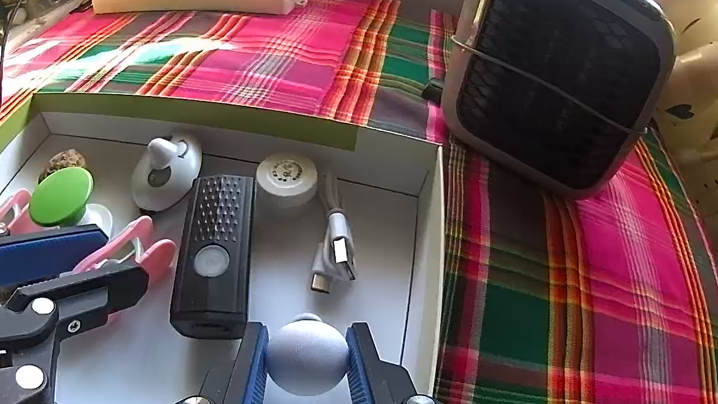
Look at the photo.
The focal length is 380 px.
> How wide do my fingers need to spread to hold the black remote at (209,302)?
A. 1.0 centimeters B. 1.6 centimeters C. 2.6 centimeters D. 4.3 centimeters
C
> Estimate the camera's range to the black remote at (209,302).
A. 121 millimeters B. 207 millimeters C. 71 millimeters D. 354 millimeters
A
